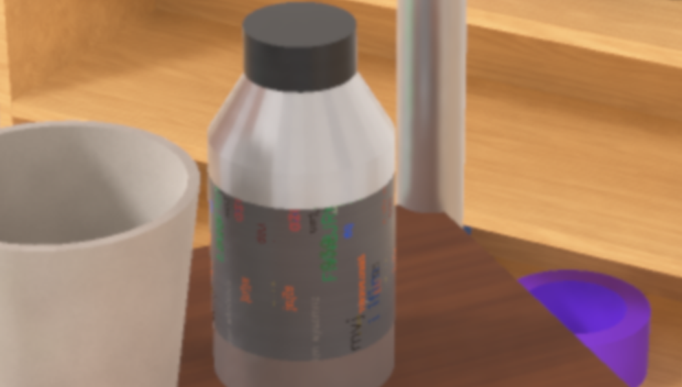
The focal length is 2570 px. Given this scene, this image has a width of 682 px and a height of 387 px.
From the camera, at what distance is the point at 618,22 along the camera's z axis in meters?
1.64

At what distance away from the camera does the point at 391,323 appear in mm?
703

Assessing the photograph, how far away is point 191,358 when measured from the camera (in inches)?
28.32

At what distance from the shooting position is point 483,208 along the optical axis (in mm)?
1732
